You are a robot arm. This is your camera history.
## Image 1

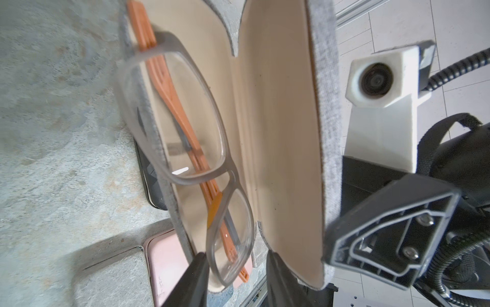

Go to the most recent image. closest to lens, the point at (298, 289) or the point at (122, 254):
point at (298, 289)
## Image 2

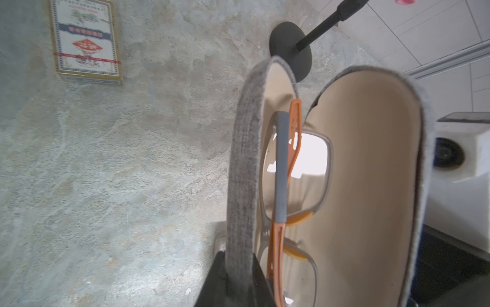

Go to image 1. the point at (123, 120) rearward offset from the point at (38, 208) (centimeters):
6.6
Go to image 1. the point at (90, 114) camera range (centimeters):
20.7
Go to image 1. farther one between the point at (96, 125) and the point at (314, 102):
point at (96, 125)
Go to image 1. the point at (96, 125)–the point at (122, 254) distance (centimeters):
14.8
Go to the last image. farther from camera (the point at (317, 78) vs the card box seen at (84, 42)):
point at (317, 78)
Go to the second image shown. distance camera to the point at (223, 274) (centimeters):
7.3
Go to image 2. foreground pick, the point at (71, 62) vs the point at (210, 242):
point at (71, 62)
